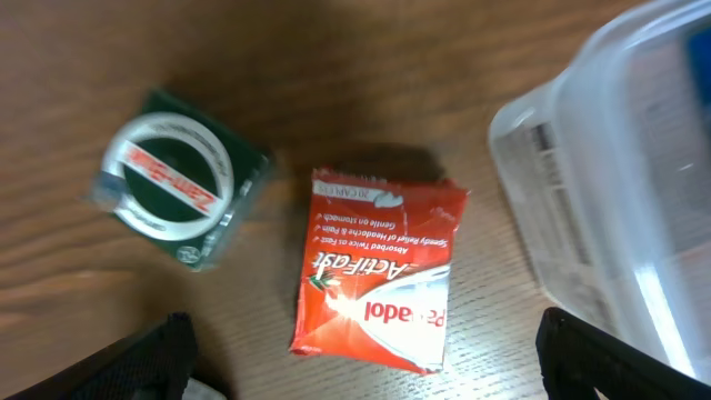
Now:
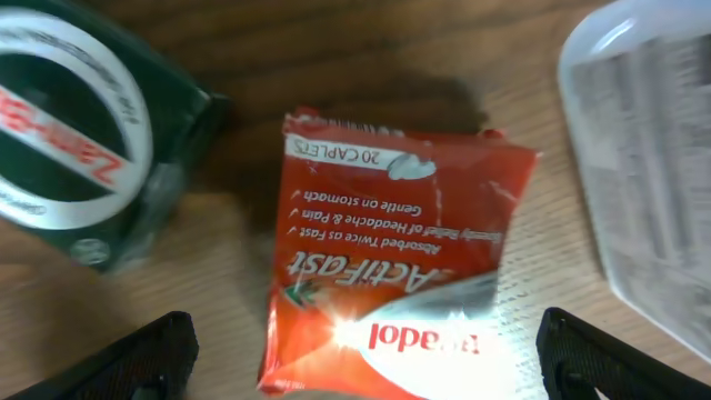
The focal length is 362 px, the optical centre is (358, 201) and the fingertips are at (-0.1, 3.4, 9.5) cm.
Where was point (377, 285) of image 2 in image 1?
[369, 275]
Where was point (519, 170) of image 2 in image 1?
[456, 201]
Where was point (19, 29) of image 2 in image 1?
[166, 124]
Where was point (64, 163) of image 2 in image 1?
[181, 199]
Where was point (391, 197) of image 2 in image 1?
[376, 217]
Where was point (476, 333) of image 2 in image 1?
[434, 309]
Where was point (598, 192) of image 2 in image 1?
[522, 220]
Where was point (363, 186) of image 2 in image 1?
[359, 211]
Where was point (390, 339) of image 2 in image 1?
[378, 313]
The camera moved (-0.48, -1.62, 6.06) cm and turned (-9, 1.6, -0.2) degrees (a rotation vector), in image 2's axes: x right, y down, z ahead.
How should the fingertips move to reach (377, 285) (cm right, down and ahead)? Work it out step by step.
Match in image 1: (369, 275)
Lens distortion: small
Without the rotation = (369, 275) rotated by (9, -1.6, 0.2) degrees = (359, 217)
Parallax in y = 217 - 285 = -68 px
Pixels from centre = 217 - 201 = 16 px
Depth = (focal length × move down - pixels from centre × move ahead) / parallax = (362 × (-1.62) - 16 × 6.06) / (-68) = (-586.44 - 96.96) / (-68) = -683.4 / (-68) = 10.0 cm
Right of the camera = (x - centre x) × depth / focal length = (377 - 358) × 10.0 / 362 = 0.5 cm
Down from the camera = (y - centre y) × depth / focal length = (285 - 201) × 10.0 / 362 = 2.3 cm
Offset = (right, down, depth) - fingertips = (0.5, 2.3, 10.0) - (-0.1, 3.4, 9.5) = (0.6, -1.1, 0.5) cm
Is that point where the fingertips would close? maybe
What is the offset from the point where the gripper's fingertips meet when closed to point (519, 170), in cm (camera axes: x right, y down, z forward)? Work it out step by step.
Match in image 1: (456, 201)
Lens distortion: small
Without the rotation = (456, 201) rotated by (9, -1.6, 0.2) degrees = (446, 144)
Parallax in x = 446 - 519 = -73 px
Pixels from centre = 446 - 358 = 88 px
Depth = (focal length × move right - pixels from centre × move ahead) / parallax = (362 × (-0.48) - 88 × 6.06) / (-73) = (-173.76 - 533.28) / (-73) = -707.04 / (-73) = 9.7 cm
Right of the camera = (x - centre x) × depth / focal length = (519 - 358) × 9.7 / 362 = 4.3 cm
Down from the camera = (y - centre y) × depth / focal length = (170 - 201) × 9.7 / 362 = -0.8 cm
Offset = (right, down, depth) - fingertips = (4.3, -0.8, 9.7) - (-0.1, 3.4, 9.5) = (4.4, -4.2, 0.2) cm
Is that point where the fingertips would close? no
